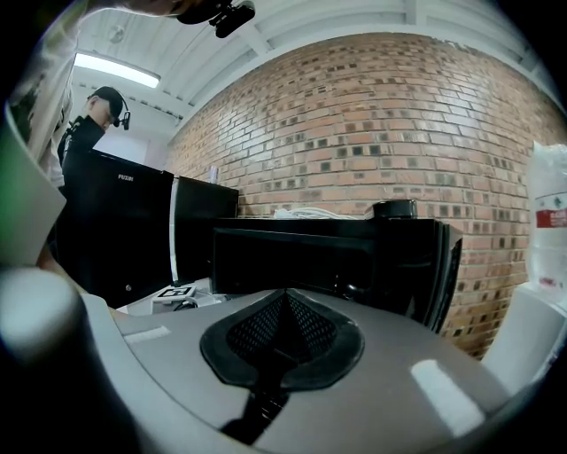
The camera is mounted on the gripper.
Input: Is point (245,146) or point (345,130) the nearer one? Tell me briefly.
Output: Point (345,130) sits closer.
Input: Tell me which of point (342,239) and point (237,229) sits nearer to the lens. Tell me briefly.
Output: Should be point (342,239).
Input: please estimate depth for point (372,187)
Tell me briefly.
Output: It's 45 cm away.
